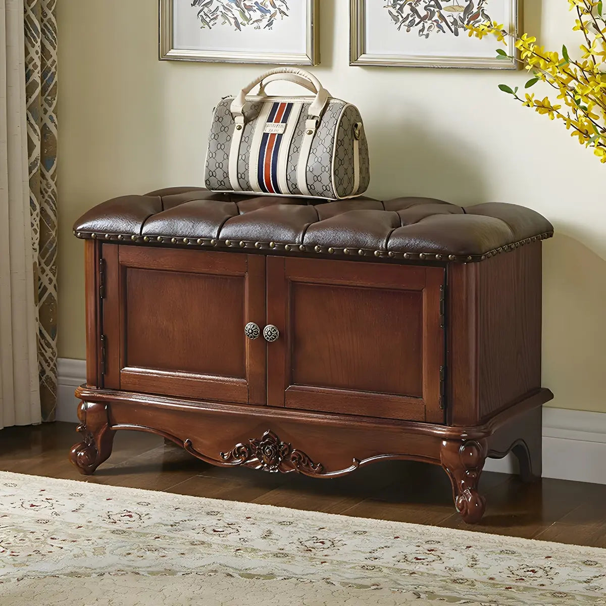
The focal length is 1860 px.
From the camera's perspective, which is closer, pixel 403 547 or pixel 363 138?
pixel 403 547

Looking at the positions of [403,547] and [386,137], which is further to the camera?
[386,137]

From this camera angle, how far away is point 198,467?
4986mm

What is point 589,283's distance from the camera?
15.6 ft

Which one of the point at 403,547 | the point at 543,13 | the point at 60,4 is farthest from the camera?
the point at 60,4

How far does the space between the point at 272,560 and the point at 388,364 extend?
0.66 meters

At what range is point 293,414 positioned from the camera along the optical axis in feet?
14.6

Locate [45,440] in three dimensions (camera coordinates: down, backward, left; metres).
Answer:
(0.40, -5.43, 0.75)

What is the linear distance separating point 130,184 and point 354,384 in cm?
147

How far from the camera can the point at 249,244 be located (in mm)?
4365

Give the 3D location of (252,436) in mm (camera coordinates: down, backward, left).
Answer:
(327, -4577, 123)

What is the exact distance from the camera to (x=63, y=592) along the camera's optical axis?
3557mm

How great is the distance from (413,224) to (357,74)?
37.3 inches

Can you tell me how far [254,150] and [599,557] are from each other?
1458 mm

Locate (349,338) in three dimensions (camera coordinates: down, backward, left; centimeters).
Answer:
(8, -435, -11)

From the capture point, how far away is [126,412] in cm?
481

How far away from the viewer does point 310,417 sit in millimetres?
4419

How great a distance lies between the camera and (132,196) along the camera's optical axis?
482cm

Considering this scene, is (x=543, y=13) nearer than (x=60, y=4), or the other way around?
(x=543, y=13)

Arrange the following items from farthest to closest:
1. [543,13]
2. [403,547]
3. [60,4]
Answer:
[60,4] > [543,13] > [403,547]

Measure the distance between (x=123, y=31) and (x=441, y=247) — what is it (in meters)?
1.81

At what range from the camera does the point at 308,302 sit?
4.40 m

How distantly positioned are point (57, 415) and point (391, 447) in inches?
69.2
